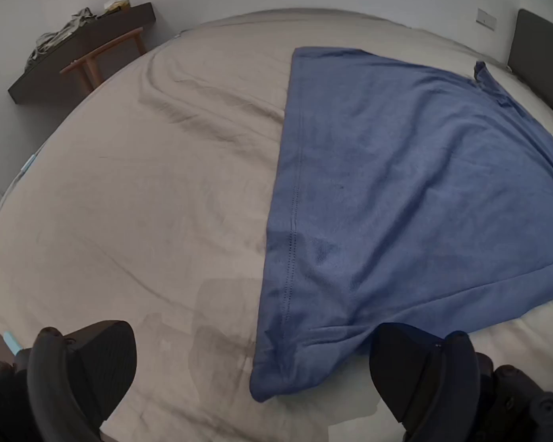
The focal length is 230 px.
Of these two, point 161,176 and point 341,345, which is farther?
point 161,176

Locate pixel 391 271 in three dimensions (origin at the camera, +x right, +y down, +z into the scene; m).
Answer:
(0.076, 0.033, 0.135)

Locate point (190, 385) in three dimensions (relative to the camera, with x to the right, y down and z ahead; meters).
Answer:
(-0.050, 0.102, 0.108)

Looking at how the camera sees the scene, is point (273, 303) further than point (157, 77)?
No

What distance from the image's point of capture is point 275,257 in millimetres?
149

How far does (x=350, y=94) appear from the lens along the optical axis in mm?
268

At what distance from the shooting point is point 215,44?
50.0cm

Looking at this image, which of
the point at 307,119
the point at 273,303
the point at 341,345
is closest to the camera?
the point at 341,345

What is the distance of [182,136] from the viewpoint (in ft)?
0.765

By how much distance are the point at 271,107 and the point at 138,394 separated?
1.010ft

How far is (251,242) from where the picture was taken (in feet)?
0.518

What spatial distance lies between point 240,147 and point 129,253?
0.468 feet

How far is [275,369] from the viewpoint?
10.3cm

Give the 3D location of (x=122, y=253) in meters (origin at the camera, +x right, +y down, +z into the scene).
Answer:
(-0.128, 0.028, 0.158)

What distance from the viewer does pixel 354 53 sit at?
1.224 ft

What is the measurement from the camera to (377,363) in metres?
0.079

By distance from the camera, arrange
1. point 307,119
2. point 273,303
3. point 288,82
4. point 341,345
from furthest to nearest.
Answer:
point 288,82 → point 307,119 → point 273,303 → point 341,345

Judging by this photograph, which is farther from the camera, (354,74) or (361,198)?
(354,74)

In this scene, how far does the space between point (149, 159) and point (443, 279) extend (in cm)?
29.0

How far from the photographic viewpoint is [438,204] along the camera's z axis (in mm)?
165

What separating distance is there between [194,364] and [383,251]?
0.144 m

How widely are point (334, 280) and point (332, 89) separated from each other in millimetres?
269

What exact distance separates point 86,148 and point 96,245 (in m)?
0.208
